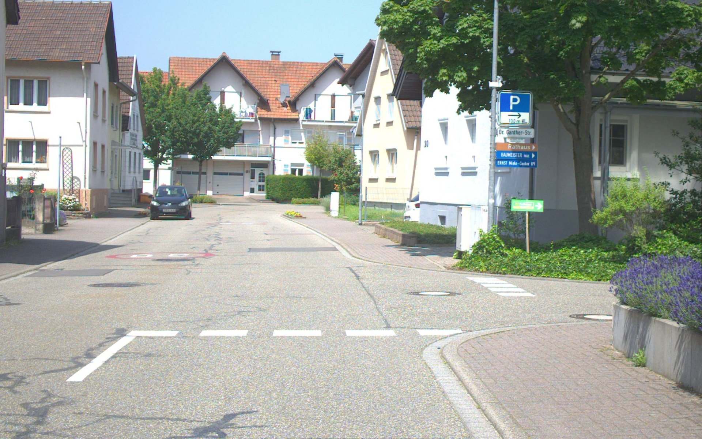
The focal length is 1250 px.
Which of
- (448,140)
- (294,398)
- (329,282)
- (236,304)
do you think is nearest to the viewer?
(294,398)

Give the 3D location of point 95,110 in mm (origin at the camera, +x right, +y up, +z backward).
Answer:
(-10240, 4207, -50710)

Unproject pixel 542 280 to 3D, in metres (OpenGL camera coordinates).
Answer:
(3.22, -1.07, -20.83)

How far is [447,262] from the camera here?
24361mm

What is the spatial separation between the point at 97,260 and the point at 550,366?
54.3 ft

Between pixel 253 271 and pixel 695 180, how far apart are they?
14292mm

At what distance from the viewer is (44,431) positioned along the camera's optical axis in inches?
302

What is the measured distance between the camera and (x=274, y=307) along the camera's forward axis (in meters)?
15.6

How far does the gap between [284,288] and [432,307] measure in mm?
3308

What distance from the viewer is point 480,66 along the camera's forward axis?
23.9 meters

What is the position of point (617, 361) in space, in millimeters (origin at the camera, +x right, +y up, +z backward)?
(2295, -1240, -10706)

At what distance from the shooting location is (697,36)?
1023 inches

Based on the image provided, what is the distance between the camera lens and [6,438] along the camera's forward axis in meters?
7.43

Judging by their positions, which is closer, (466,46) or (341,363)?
(341,363)

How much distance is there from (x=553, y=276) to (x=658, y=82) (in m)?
6.64

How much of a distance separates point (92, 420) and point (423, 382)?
2724 mm

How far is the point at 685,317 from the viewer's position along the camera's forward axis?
861cm

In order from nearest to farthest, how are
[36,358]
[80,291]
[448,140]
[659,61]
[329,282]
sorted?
[36,358], [80,291], [329,282], [659,61], [448,140]

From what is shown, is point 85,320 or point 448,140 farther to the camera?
point 448,140

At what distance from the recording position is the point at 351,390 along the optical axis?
30.5ft

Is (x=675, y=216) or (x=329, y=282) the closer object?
(x=329, y=282)

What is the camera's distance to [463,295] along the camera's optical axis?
696 inches

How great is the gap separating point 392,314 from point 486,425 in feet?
22.1
